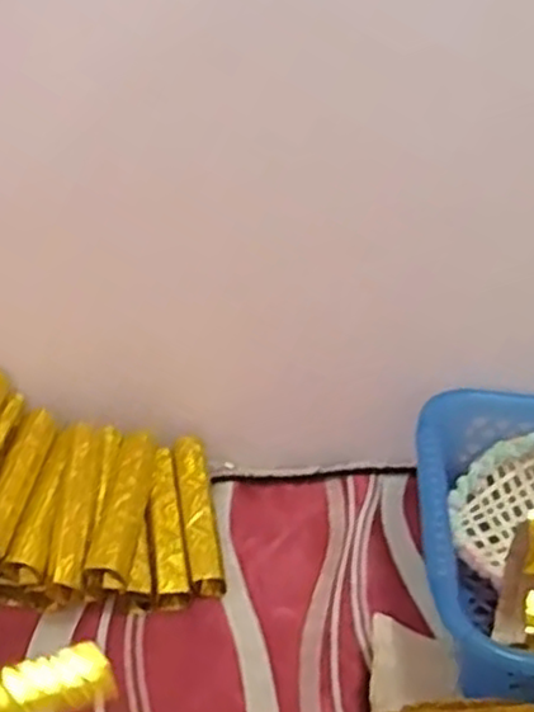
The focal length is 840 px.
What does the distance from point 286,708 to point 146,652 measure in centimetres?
9.5

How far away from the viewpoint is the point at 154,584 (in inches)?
20.69

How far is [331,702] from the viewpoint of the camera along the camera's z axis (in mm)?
470

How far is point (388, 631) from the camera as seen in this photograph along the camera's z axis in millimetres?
478

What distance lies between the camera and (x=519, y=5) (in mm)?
802

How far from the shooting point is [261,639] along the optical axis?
0.513 m

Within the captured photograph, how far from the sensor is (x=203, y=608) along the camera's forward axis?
0.535 meters

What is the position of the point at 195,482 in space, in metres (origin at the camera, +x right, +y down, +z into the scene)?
(-0.051, 0.091, 0.590)

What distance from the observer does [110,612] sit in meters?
0.528

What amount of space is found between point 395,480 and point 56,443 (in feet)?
0.832

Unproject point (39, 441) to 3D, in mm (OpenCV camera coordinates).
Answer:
(-163, 62, 588)

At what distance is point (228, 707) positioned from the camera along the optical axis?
46.8 centimetres

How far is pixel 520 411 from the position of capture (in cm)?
59.3

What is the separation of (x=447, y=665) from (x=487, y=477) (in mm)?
155

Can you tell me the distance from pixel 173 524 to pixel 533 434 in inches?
10.16

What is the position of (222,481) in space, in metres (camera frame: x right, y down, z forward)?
(-0.034, 0.095, 0.622)
